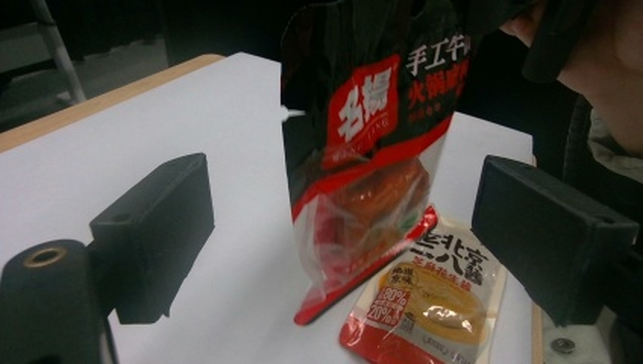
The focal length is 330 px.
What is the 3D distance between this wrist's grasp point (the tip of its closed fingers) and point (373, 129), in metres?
0.028

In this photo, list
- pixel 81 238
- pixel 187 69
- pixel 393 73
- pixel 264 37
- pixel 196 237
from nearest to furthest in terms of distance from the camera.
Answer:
pixel 196 237 → pixel 393 73 → pixel 81 238 → pixel 187 69 → pixel 264 37

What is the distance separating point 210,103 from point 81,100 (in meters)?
1.572

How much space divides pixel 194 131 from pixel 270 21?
0.791 metres

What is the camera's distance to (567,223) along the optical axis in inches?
2.48

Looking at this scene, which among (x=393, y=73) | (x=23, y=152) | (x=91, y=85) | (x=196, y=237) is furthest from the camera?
(x=91, y=85)

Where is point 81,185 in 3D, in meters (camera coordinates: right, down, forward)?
(-0.229, 0.004, 0.311)

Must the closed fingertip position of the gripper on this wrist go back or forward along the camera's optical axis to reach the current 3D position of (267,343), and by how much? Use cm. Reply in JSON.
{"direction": "forward", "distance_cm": 10.9}

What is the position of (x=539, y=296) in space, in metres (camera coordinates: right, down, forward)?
(0.047, 0.025, 0.070)

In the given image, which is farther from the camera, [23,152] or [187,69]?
[187,69]

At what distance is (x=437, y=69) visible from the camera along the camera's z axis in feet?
0.426

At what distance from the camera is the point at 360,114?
11.7cm

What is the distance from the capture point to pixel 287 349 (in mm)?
215

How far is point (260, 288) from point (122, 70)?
2.277m

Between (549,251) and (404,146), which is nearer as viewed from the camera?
(549,251)

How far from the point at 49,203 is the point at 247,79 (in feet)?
1.053

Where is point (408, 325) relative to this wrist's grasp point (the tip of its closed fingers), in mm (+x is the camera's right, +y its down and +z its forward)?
(53, 100, 111)

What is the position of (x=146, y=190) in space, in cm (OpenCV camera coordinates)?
(-4.1, 0.2, 7.8)

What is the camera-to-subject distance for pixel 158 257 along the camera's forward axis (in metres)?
0.074

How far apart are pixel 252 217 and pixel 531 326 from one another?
0.239m

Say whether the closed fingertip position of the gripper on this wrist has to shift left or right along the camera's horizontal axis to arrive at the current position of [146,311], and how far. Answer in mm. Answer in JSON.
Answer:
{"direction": "left", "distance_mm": 43}

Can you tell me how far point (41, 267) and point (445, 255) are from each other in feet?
0.851

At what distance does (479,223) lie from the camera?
0.087m

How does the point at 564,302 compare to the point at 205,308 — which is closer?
the point at 564,302

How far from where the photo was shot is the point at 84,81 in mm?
1872

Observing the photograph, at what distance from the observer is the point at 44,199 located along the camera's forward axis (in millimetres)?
294

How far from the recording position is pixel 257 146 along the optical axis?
38.6cm
